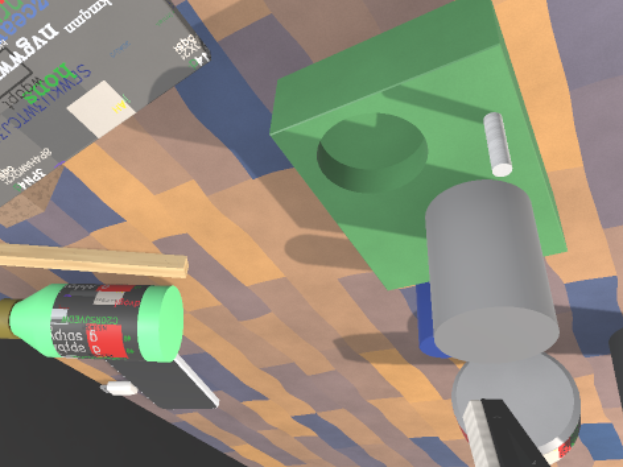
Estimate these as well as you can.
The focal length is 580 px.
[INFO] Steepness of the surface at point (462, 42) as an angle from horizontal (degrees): 90°
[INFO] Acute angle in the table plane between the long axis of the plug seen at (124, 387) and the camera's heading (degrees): 73°
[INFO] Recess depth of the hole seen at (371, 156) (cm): 1.5 cm
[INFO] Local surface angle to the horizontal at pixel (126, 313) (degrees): 74°
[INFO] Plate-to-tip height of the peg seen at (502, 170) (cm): 2.8 cm
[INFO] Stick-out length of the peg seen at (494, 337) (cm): 6.5 cm
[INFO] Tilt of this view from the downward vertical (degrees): 51°
